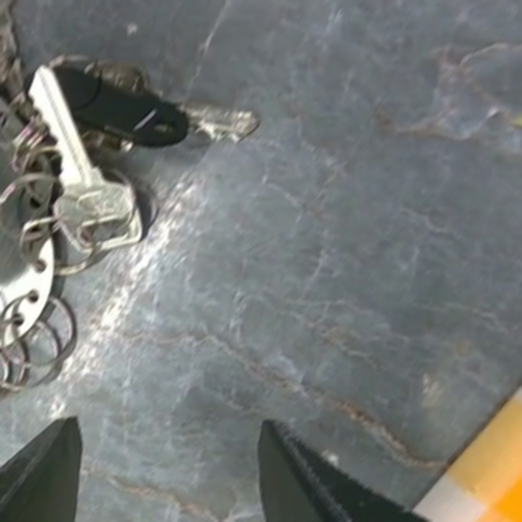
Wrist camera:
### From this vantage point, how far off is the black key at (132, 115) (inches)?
6.7in

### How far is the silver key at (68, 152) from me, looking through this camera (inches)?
6.7in

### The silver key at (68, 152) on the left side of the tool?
Yes

